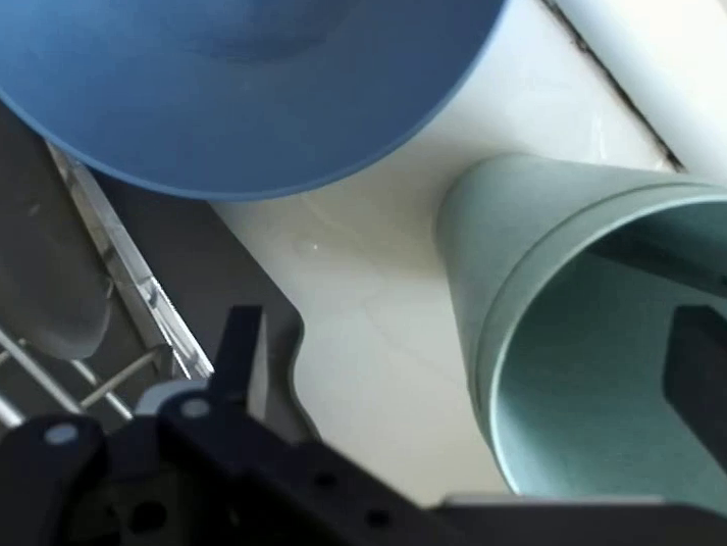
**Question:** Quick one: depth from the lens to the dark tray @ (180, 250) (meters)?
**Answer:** ~0.272 m

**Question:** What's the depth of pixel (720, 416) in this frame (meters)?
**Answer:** ~0.143 m

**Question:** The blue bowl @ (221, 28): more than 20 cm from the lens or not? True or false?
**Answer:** True

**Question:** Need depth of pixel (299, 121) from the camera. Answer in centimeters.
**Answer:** ~24.1 cm

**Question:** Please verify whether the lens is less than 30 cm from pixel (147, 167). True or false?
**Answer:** True

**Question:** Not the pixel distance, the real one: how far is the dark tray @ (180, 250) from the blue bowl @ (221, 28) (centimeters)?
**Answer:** ~8.2 cm

